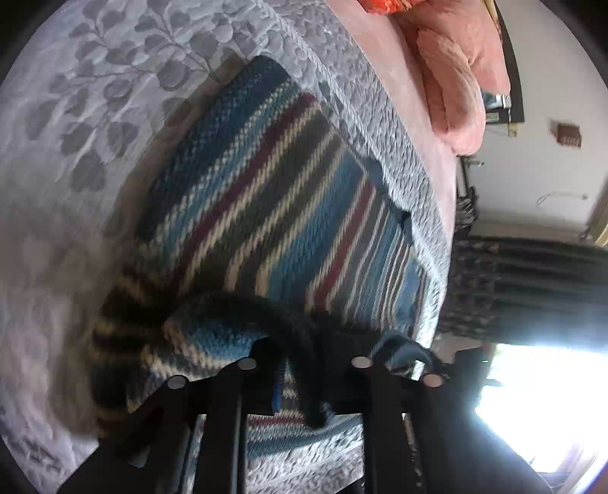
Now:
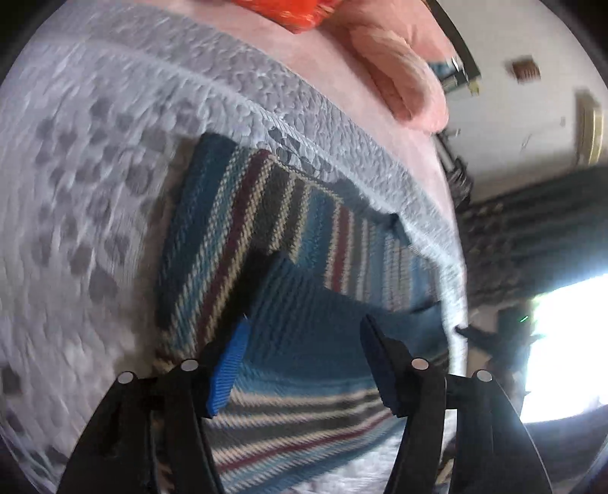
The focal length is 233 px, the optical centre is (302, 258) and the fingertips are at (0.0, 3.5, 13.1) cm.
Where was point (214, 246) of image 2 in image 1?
[232, 166]
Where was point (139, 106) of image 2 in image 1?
[200, 11]
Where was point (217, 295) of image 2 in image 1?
[216, 221]
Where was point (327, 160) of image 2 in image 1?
[363, 134]
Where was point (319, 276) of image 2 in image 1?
[329, 240]
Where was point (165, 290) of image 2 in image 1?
[161, 195]
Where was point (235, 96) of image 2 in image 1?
[297, 38]
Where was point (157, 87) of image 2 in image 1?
[224, 2]
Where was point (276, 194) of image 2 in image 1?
[312, 141]
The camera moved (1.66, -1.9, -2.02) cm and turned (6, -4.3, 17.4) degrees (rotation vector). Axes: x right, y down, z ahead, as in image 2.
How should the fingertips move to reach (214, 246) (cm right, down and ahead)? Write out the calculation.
Match in image 1: (232, 166)
Lens distortion: too large to triangulate
Estimated depth ≈ 15.8 cm
Right of the camera ≈ -6.3 cm
Down from the camera ≈ -0.9 cm
Offset = (right, down, depth) - fingertips = (-6.3, -0.9, 15.8) - (0.0, 3.5, 13.1) = (-6.3, -4.4, 2.7) cm
Would closing now pinch that exact spot? no
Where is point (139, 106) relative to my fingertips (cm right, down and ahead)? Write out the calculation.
Match in image 1: (200, 11)
Lens distortion: too large to triangulate
Estimated depth ≈ 13.2 cm
Right of the camera ≈ -14.2 cm
Down from the camera ≈ -13.3 cm
Offset = (right, down, depth) - fingertips = (-14.2, -13.3, 13.2) - (0.0, 3.5, 13.1) = (-14.2, -16.8, 0.1) cm
Would closing now pinch that exact spot? no
